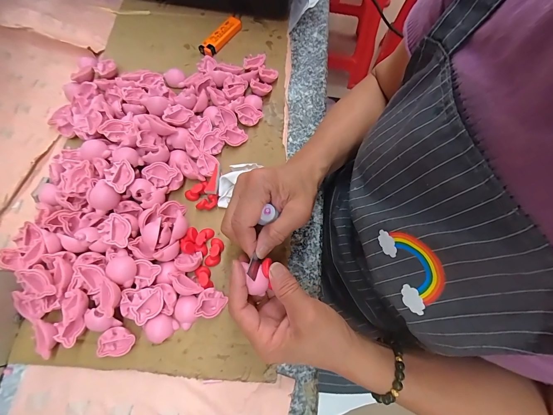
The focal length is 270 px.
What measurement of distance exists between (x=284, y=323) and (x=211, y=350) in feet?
0.301

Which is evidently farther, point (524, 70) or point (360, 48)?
point (360, 48)

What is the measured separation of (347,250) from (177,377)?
237mm

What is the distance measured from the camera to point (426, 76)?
21.2cm

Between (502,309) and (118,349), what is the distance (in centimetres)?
31.6

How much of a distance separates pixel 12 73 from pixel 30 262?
29.7 cm

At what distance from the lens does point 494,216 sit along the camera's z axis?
166 millimetres

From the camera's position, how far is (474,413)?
22.5cm

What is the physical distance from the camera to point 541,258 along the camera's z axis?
147 millimetres

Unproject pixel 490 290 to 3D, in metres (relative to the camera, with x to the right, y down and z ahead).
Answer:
(0.135, 0.052, 0.170)

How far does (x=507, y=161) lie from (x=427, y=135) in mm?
52

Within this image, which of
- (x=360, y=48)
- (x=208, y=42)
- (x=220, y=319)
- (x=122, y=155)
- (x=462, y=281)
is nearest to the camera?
(x=462, y=281)

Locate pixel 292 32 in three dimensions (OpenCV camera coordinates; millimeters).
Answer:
(26, -293, 451)

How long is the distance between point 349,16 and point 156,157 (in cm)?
168.5

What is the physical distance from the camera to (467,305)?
0.182 metres

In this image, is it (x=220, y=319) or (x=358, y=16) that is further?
(x=358, y=16)

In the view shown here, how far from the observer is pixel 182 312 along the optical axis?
0.273 metres

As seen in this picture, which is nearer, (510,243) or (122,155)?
(510,243)

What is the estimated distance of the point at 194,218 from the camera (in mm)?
322

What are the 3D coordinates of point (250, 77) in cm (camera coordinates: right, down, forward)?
(-3.6, -18.2, 37.8)

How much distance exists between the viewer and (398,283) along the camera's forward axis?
0.218 meters

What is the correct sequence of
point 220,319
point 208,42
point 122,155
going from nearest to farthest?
point 220,319 → point 122,155 → point 208,42

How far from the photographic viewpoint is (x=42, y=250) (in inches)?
10.93
